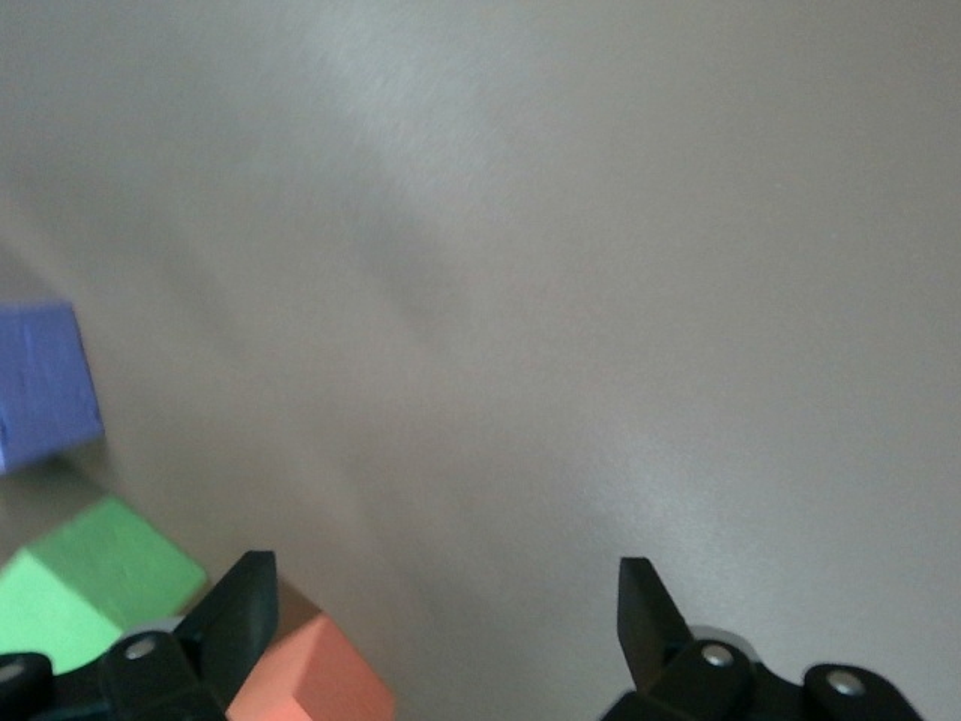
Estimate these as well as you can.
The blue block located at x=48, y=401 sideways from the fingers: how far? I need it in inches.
Around 6.9 inches left.
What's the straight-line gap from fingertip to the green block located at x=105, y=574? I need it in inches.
About 6.7 inches straight-line.
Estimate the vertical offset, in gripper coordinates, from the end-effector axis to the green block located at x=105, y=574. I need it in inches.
It's 1.2 inches down.
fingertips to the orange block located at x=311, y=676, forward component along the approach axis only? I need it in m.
Approx. 0.080 meters.
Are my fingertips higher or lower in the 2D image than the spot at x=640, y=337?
The fingertips are lower in the 2D image.
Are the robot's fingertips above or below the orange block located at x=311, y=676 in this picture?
The robot's fingertips appear above the orange block located at x=311, y=676 in the picture.
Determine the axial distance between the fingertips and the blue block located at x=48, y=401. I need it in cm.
Close to 8.3 centimeters.
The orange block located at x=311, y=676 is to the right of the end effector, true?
Nope.
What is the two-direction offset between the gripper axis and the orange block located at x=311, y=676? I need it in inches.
It's 2.6 inches left and 3.1 inches down.
